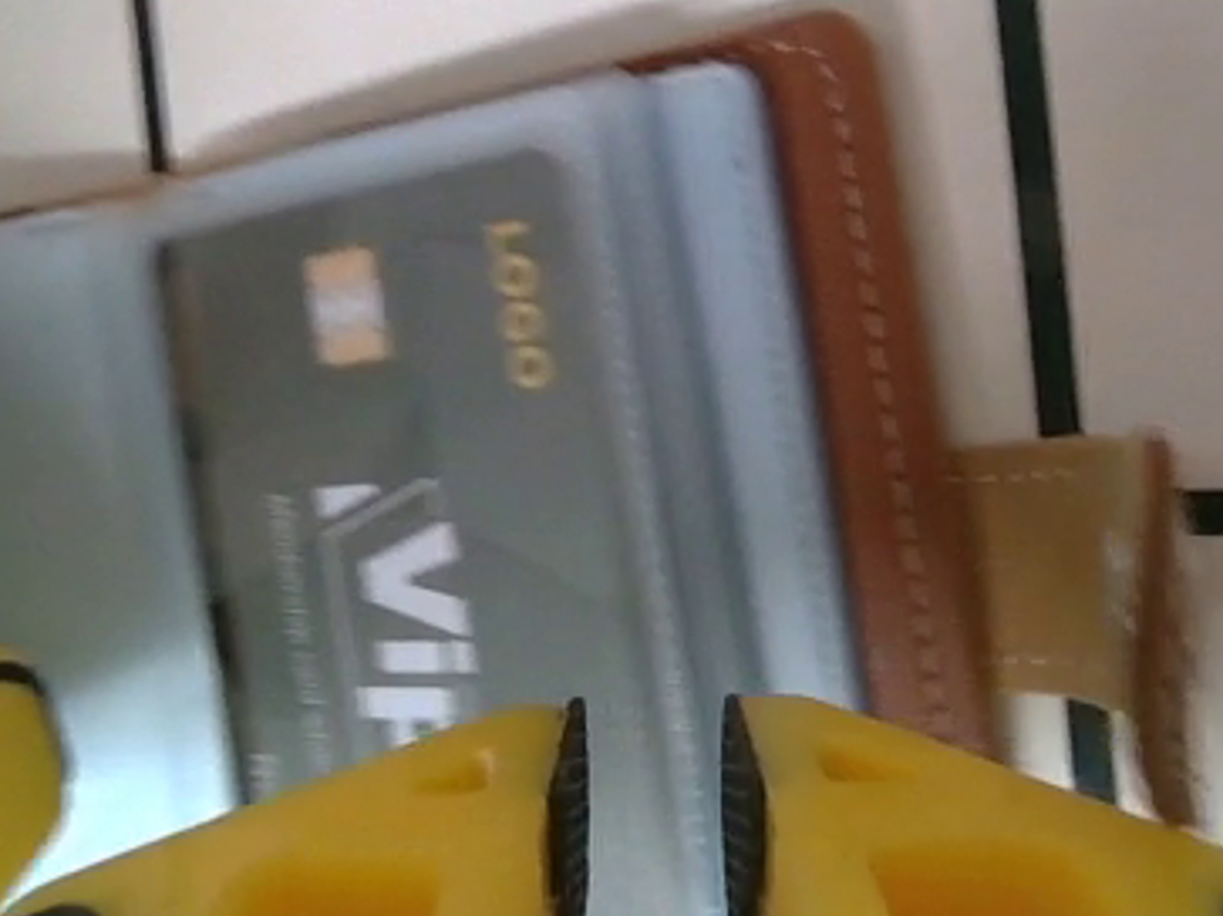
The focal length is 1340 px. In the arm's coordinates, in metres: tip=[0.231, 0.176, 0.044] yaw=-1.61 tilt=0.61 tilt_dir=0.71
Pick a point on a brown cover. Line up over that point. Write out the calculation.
Brown cover: at (901, 510)
Going straight down, the gripper lands at: (789, 656)
Offset right in the image ≈ 0.010 m
Offset up in the image ≈ 0.012 m
Image right, in the arm's axes = (cos(yaw), sin(yaw)) = (cos(-1.61), sin(-1.61)) = (-0.039, -0.999)
Image up, in the arm's axes = (-sin(yaw), cos(yaw)) = (0.999, -0.039)
Move = offset right · image right + offset up · image up = 0.010 · (-0.039, -0.999) + 0.012 · (0.999, -0.039) = (0.012, -0.010) m
Goal = tip + move = (0.231, 0.176) + (0.012, -0.010) = (0.243, 0.166) m
Distance to move = √(0.012² + (-0.010)²) = 0.016 m
Lined up already (within 0.02 m)? 0.016 < 0.02, so yes
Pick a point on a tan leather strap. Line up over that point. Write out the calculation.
Tan leather strap: at (1079, 567)
Going straight down, the gripper lands at: (789, 656)
Offset right in the image ≈ 0.024 m
Offset up in the image ≈ 0.008 m
Image right, in the arm's axes = (cos(yaw), sin(yaw)) = (cos(-1.61), sin(-1.61)) = (-0.039, -0.999)
Image up, in the arm's axes = (-sin(yaw), cos(yaw)) = (0.999, -0.039)
Move = offset right · image right + offset up · image up = 0.024 · (-0.039, -0.999) + 0.008 · (0.999, -0.039) = (0.007, -0.024) m
Goal = tip + move = (0.231, 0.176) + (0.007, -0.024) = (0.238, 0.152) m
Distance to move = √(0.007² + (-0.024)²) = 0.025 m
Lined up already (within 0.02 m)? 0.025 ≥ 0.02, so no
